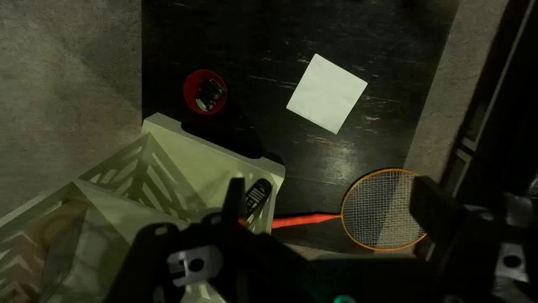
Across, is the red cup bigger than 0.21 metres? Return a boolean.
False
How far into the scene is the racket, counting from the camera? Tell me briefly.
Approximately 0.979 metres.
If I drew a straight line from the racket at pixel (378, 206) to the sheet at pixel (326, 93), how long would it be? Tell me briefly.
Close to 0.401 metres.
